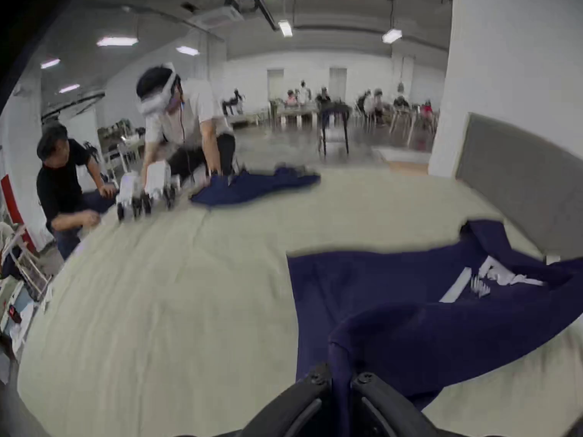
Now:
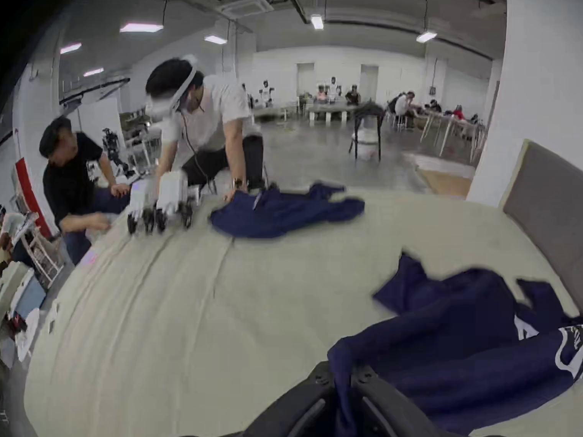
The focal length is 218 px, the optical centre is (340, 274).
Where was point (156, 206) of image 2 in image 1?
[144, 192]
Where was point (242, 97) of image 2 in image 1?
[215, 100]
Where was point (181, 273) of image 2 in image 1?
[166, 237]
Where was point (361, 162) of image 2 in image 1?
[330, 159]
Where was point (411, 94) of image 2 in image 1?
[378, 91]
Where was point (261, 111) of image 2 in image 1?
[233, 119]
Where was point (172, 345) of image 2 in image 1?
[157, 284]
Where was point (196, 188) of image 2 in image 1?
[177, 178]
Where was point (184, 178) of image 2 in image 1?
[167, 168]
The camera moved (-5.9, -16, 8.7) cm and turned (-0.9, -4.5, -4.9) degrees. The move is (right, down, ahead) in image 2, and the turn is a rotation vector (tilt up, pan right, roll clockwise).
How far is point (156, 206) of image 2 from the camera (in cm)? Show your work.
Same point in image 1: (144, 192)
Lens distortion: too large to triangulate
Estimated depth ≈ 55.7 cm
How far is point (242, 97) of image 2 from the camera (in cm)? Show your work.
Same point in image 1: (215, 100)
Lens distortion: too large to triangulate
Estimated depth ≈ 68.1 cm
